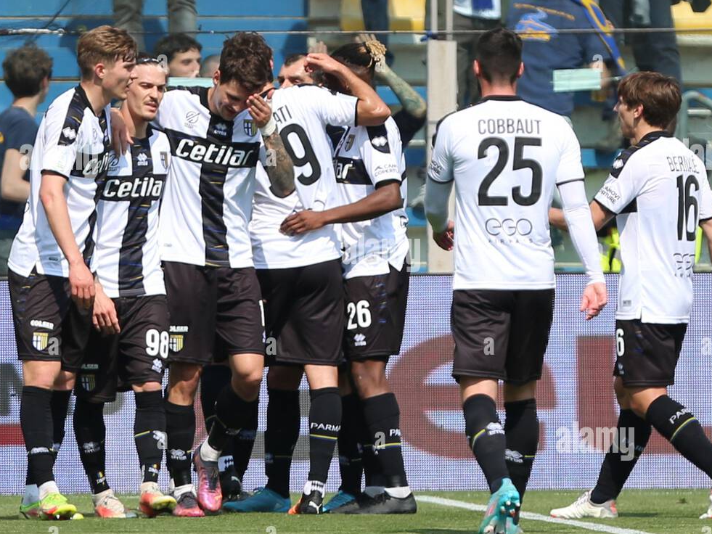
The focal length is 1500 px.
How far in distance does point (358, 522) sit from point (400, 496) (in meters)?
0.65

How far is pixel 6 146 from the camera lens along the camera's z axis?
997cm

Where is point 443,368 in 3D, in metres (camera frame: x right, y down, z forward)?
(0.56, 0.65, 9.55)

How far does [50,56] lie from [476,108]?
495 centimetres

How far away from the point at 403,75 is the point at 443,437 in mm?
2487

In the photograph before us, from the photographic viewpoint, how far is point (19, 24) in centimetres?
1037

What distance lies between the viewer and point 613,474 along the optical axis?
7.26 m

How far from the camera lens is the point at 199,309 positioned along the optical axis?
23.3 ft

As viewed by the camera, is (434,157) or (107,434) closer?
(434,157)

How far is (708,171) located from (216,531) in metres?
5.47

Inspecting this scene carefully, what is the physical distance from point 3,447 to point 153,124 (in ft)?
10.2

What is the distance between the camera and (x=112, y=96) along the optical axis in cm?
677

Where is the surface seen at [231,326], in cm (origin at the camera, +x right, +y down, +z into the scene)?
(-59, 28, 713)

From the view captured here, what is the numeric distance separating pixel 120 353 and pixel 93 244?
0.53 meters

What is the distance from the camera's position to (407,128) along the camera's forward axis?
33.6 feet

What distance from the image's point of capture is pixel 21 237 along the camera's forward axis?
22.4ft

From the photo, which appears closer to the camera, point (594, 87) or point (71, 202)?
point (71, 202)

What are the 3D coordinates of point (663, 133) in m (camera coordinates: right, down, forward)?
(1.51, -0.66, 7.32)

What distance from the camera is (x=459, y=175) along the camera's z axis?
628 centimetres

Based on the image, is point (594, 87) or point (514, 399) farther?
point (594, 87)

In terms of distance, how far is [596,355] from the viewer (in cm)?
957
